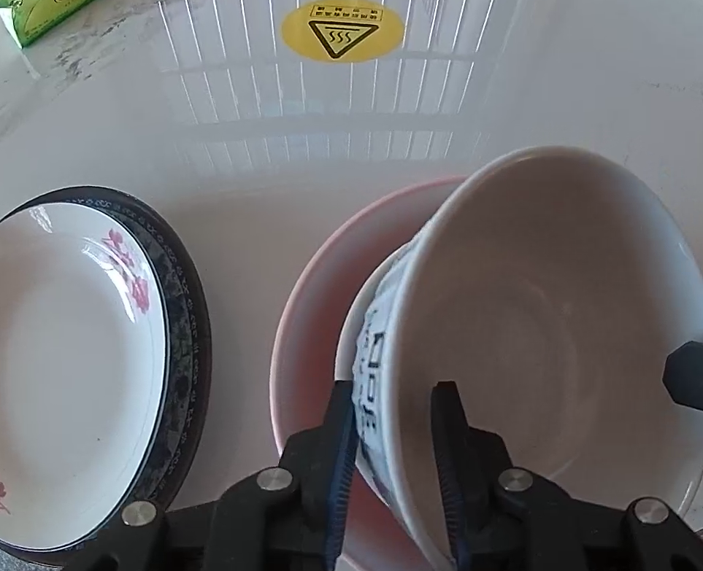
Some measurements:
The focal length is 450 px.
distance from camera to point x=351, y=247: 15 centimetres.
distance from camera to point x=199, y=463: 19 centimetres.
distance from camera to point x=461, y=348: 13 centimetres.
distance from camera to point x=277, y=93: 28 centimetres.
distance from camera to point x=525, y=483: 7 centimetres.
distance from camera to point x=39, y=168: 26 centimetres.
